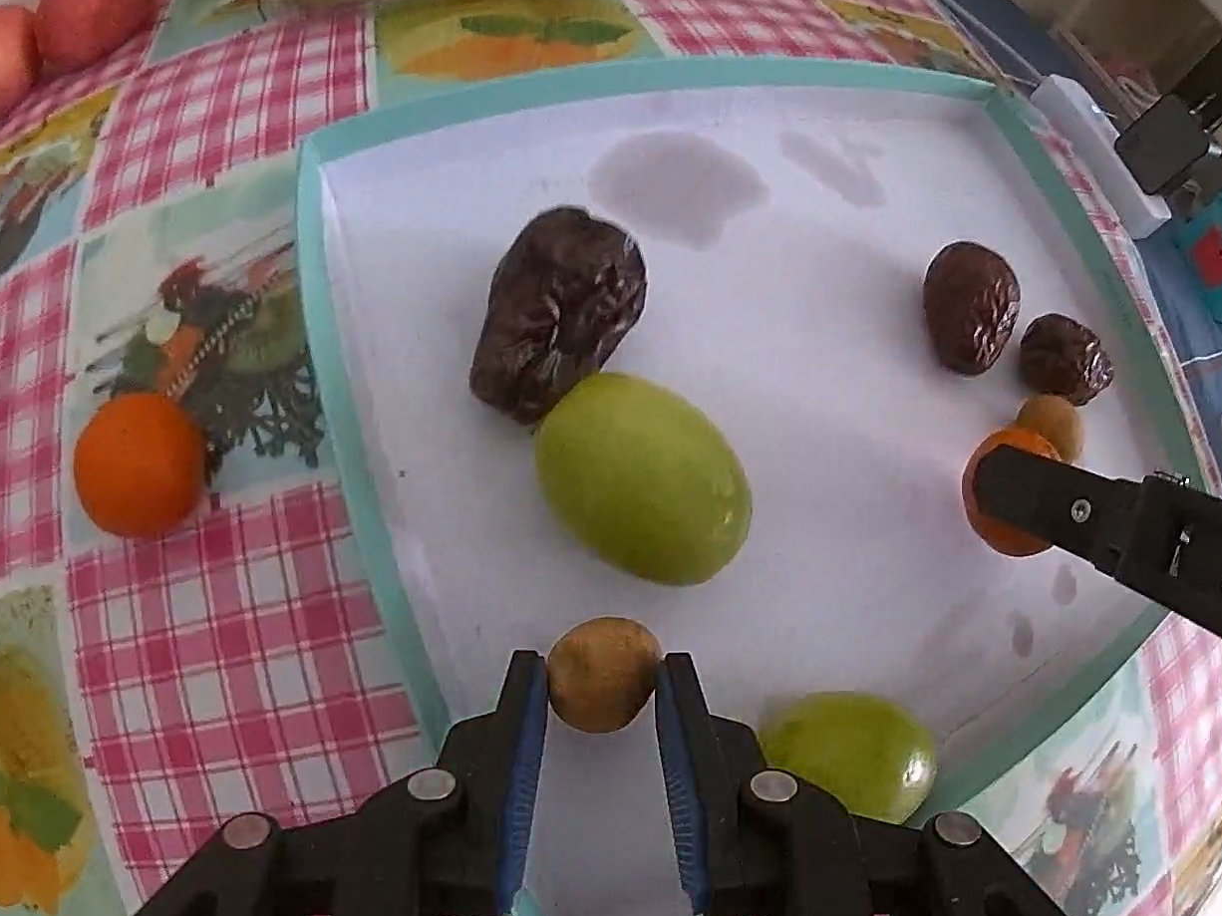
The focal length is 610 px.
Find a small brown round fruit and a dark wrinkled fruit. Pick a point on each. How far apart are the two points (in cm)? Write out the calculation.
Small brown round fruit: pixel (602, 662), depth ≈ 12.1 cm
Dark wrinkled fruit: pixel (569, 284), depth ≈ 13.6 cm
Offset across the image ≈ 8.4 cm
Depth offset = 13.6 − 12.1 = 1.5 cm
Distance = √(offset across the image² + depth offset²) = √(8.4² + 1.5²) = 8.5 cm
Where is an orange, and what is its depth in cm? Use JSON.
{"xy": [143, 451], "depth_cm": 12.2}
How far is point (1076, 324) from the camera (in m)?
0.163
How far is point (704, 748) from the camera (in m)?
0.086
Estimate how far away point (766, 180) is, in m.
0.188
